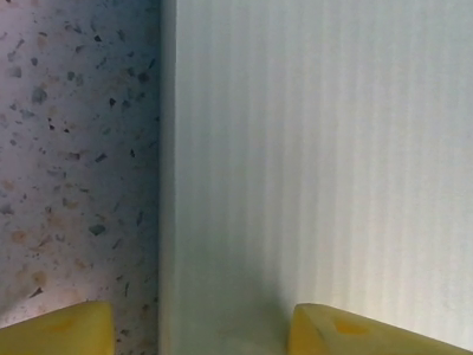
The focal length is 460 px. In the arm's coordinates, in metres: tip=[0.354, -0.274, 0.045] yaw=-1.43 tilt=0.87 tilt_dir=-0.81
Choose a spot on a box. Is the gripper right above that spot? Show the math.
Box: at (368, 71)
Spot straight below the gripper: (195, 323)
Gap right in the picture ~ 0.033 m
Gap up in the picture ~ 0.053 m
Picture right, in the arm's axes = (cos(yaw), sin(yaw)) = (cos(-1.43), sin(-1.43)) = (0.140, -0.990)
Picture up, in the arm's axes = (-sin(yaw), cos(yaw)) = (0.990, 0.140)
Move = gap right * picture right + gap up * picture up = 0.033 * (0.140, -0.990) + 0.053 * (0.990, 0.140) = (0.057, -0.025) m
Target = tip + move = (0.354, -0.274) + (0.057, -0.025) = (0.411, -0.299) m
Distance to move = sqrt(0.057**2 + (-0.025)**2) = 0.062 m
Lined up (within 0.02 m)? 0.062 >= 0.02, so no
